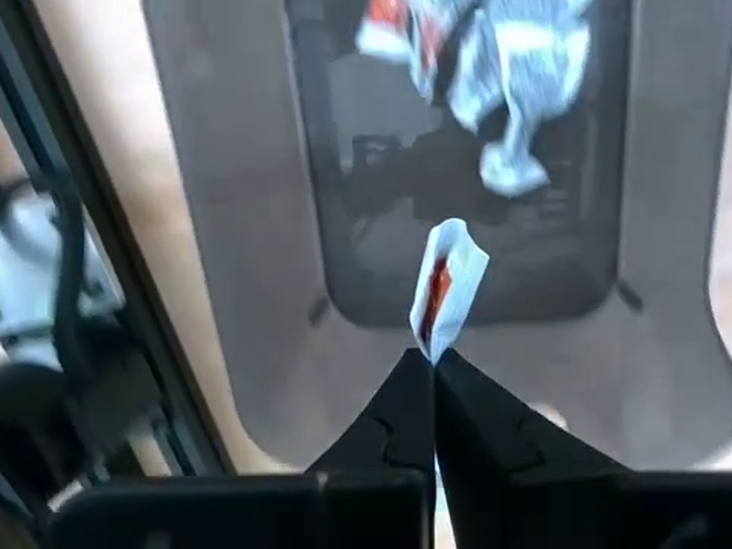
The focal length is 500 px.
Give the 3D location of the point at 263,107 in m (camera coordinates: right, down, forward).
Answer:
(-0.040, -0.065, 0.195)

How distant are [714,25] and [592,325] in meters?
0.12

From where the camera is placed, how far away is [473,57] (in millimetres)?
172

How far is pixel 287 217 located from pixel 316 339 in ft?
0.19

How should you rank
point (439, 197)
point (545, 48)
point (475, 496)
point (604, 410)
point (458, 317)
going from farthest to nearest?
point (604, 410)
point (439, 197)
point (545, 48)
point (458, 317)
point (475, 496)

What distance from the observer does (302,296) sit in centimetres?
22.2

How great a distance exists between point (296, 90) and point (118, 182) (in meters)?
0.09

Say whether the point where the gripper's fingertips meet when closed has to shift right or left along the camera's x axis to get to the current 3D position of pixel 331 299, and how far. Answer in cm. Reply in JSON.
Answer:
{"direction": "left", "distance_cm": 2.8}

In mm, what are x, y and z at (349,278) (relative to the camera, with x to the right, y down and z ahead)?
(-7, 2, 214)

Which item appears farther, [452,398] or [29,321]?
[29,321]

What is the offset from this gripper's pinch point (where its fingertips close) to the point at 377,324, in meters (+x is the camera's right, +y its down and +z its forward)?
(-0.008, 0.002, 0.111)

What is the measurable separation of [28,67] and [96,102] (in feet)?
0.08

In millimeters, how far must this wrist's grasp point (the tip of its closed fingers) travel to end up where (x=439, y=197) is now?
101

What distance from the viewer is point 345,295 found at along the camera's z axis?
217 mm

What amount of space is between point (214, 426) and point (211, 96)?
159 millimetres

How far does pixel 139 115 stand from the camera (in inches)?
8.09

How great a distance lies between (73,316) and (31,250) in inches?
1.64

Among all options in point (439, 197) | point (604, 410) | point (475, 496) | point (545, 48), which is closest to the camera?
point (475, 496)

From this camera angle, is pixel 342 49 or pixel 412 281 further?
pixel 412 281

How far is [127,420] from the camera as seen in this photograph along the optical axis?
204 mm

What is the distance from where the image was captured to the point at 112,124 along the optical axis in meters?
0.21

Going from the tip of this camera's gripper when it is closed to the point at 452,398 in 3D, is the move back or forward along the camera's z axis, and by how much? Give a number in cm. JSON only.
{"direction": "back", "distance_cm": 2.7}

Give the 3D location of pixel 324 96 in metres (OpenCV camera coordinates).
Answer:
(-0.016, -0.068, 0.189)

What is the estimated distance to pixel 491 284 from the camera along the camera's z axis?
0.668 feet

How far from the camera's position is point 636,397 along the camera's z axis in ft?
0.69

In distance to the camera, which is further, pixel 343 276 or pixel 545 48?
pixel 343 276

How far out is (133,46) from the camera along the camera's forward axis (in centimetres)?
19.6
